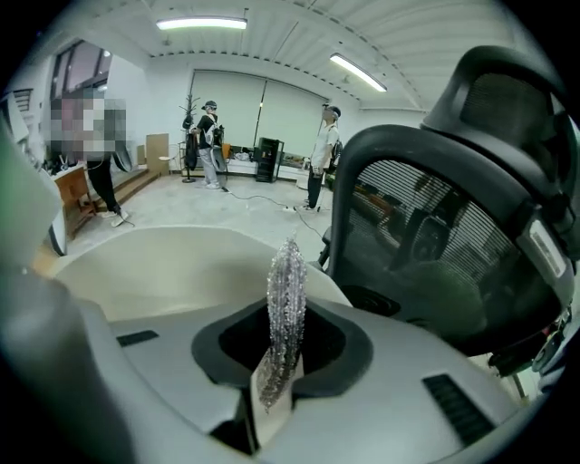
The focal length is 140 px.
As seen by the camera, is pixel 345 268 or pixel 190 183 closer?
pixel 345 268

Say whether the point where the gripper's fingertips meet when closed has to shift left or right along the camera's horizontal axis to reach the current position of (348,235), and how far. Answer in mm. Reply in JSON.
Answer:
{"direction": "right", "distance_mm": 104}

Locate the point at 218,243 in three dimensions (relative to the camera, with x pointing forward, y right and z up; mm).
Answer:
(140, -78, -16)

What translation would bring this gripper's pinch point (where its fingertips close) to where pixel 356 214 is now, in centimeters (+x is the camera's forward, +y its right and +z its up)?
(8.2, 10.5, 7.4)

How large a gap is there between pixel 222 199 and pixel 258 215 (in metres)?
0.73

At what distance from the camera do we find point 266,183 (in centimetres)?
319.1

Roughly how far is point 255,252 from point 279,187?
3182mm

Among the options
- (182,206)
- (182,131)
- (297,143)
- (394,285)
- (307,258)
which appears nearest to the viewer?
(394,285)

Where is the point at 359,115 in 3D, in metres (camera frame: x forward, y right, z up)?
(3.040, 2.017, 3.295)

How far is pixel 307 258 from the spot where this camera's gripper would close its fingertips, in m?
1.34

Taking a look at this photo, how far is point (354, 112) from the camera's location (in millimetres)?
2978

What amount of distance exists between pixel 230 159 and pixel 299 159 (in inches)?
75.07

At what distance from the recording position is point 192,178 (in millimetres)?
2529

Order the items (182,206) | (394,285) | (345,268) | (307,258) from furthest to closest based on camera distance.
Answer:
1. (182,206)
2. (307,258)
3. (345,268)
4. (394,285)

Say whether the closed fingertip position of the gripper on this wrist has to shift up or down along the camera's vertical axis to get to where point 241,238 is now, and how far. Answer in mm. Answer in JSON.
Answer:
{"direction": "up", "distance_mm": 42}

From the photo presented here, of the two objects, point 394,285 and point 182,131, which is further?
point 182,131

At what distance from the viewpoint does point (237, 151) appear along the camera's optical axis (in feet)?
10.21

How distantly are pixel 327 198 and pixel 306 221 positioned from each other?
1.57 meters

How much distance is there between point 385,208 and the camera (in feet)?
0.51

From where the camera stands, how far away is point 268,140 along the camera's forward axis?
281.4 centimetres

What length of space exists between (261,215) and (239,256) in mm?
1833

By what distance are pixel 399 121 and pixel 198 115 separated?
4546mm

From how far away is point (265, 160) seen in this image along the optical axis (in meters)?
3.08

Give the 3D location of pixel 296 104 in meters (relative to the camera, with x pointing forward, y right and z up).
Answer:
(2.760, 0.176, 3.153)

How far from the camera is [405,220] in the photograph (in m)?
0.14

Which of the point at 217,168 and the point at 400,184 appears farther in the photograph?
the point at 217,168

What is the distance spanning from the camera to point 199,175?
270.8 centimetres
